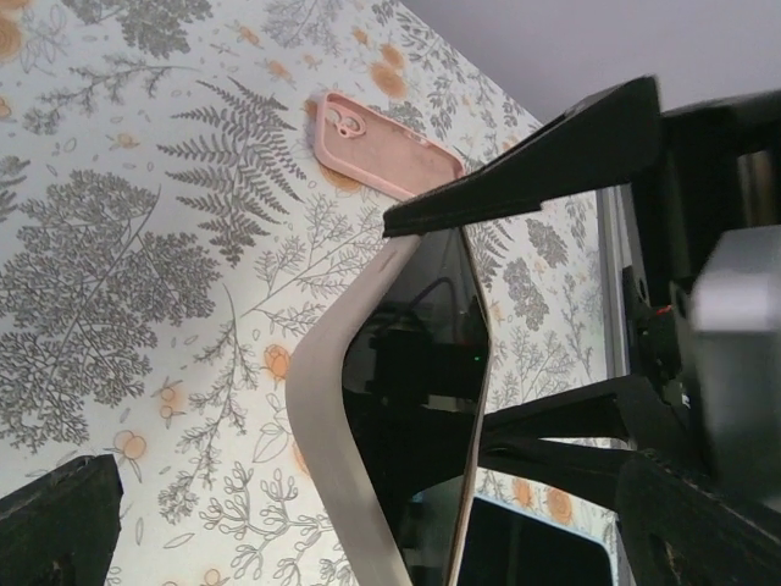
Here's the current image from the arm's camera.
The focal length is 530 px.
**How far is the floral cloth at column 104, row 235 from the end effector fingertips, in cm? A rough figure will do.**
approx. 24 centimetres

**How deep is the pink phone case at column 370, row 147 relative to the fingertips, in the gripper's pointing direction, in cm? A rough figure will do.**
approx. 38 centimetres

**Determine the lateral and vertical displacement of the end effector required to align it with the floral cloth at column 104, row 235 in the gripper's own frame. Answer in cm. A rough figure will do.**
left: 14 centimetres / down: 2 centimetres

